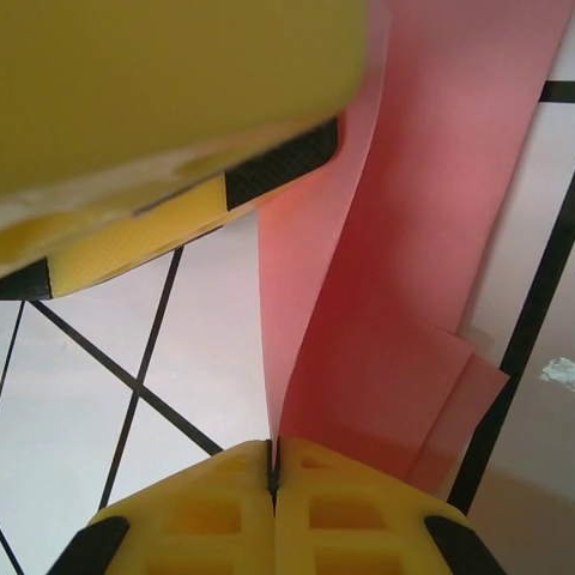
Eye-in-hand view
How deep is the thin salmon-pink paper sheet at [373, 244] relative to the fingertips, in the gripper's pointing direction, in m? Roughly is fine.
0.03 metres

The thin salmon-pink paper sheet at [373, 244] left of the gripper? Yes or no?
no

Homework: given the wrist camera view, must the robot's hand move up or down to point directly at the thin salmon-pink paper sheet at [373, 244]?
up

